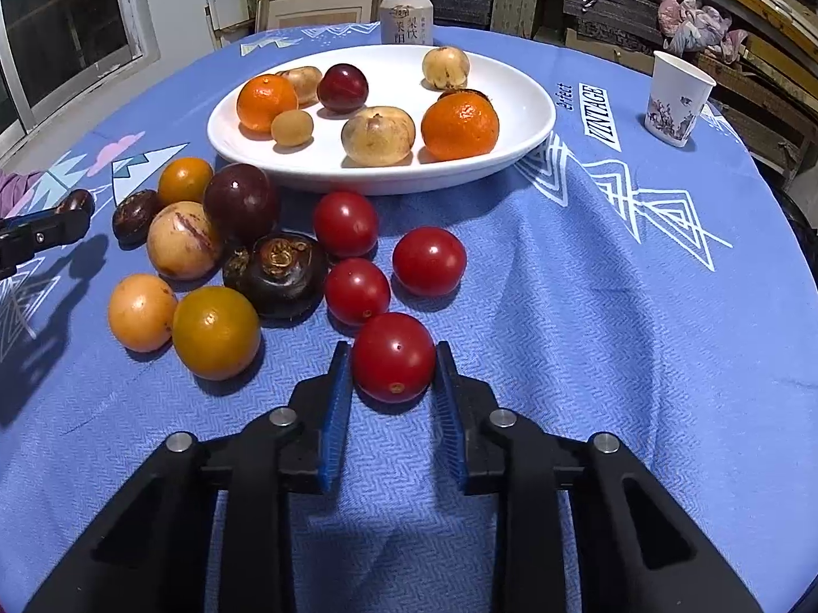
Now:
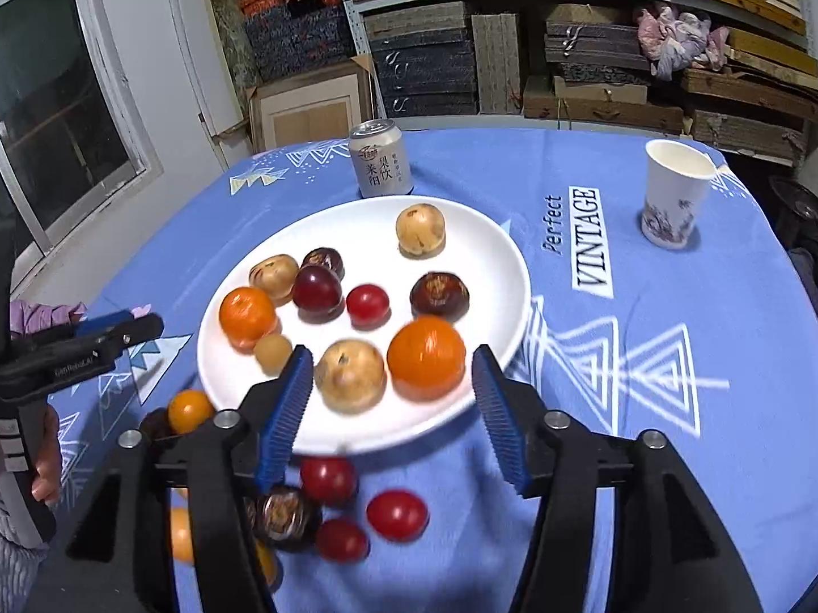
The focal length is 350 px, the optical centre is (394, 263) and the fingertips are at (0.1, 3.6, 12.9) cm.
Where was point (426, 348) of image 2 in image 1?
[463, 111]
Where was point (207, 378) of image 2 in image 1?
[219, 143]
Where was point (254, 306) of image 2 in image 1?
[279, 88]
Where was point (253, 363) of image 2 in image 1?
[263, 146]
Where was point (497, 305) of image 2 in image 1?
[521, 120]
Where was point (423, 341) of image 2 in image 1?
[460, 106]
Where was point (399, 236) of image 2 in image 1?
[425, 70]
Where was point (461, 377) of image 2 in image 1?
[492, 148]
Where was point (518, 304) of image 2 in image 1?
[543, 115]
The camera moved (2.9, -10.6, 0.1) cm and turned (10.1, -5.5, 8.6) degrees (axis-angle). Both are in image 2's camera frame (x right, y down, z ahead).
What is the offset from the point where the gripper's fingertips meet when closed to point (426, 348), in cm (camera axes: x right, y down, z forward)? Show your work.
In image 1: (463, 111)
Lens distortion: too large to triangulate
Depth ≈ 18.8 cm
Right of the camera = (x - centre x) × depth / focal length = (426 - 394) × 18.8 / 350 = 1.7 cm
Down from the camera = (y - centre y) × depth / focal length = (348 - 263) × 18.8 / 350 = 4.6 cm
Offset = (right, down, depth) - fingertips = (1.7, 4.6, 18.8) - (0.1, 3.6, 12.9) = (1.6, 1.0, 5.9) cm
Would closing now pinch that exact spot? no
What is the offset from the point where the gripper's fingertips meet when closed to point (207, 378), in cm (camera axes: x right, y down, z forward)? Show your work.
In image 1: (219, 143)
Lens distortion: too large to triangulate
Depth ≈ 20.8 cm
Right of the camera ≈ -12.9 cm
Down from the camera ≈ 7.9 cm
Offset = (right, down, depth) - fingertips = (-12.9, 7.9, 20.8) - (0.1, 3.6, 12.9) = (-13.0, 4.3, 7.9) cm
Would closing now pinch that exact spot? no
